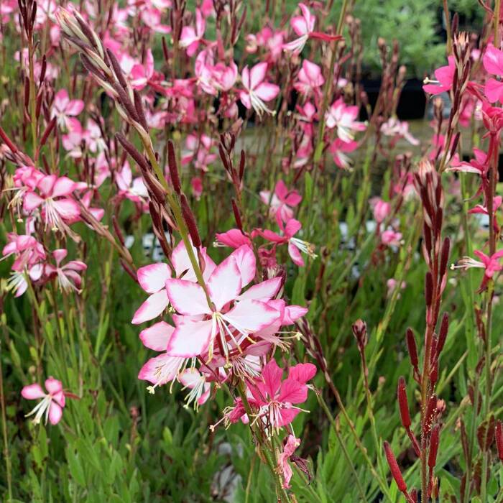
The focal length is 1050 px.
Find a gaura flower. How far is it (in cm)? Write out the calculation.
Pixel: (257, 88)
Endpoints: (255, 65), (261, 115)
Apparent size = √((261 - 255)² + (115 - 65)²) = 50 px
True size ≈ 3.0 cm
Depth = focal length × true size / apparent size = 1050 × 3.0 / 50 = 63.0 cm
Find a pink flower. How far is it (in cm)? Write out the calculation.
Pixel: (220, 307)
Endpoints: (167, 348), (279, 279)
Apparent size = √((279 - 167)² + (348 - 279)²) = 132 px
True size ≈ 3.8 cm
Depth = focal length × true size / apparent size = 1050 × 3.8 / 132 = 30.2 cm
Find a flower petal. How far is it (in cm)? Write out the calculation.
Pixel: (190, 338)
Endpoints: (168, 353), (212, 323)
Apparent size = √((212 - 168)² + (353 - 323)²) = 53 px
True size ≈ 1.5 cm
Depth = focal length × true size / apparent size = 1050 × 1.5 / 53 = 29.7 cm
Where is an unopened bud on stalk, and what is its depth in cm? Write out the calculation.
Pixel: (173, 168)
Endpoints: (169, 140), (178, 193)
Apparent size = √((178 - 169)² + (193 - 140)²) = 54 px
True size ≈ 1.5 cm
Depth = focal length × true size / apparent size = 1050 × 1.5 / 54 = 29.2 cm
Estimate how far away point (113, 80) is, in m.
0.280
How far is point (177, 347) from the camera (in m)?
0.293
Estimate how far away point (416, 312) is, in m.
0.786
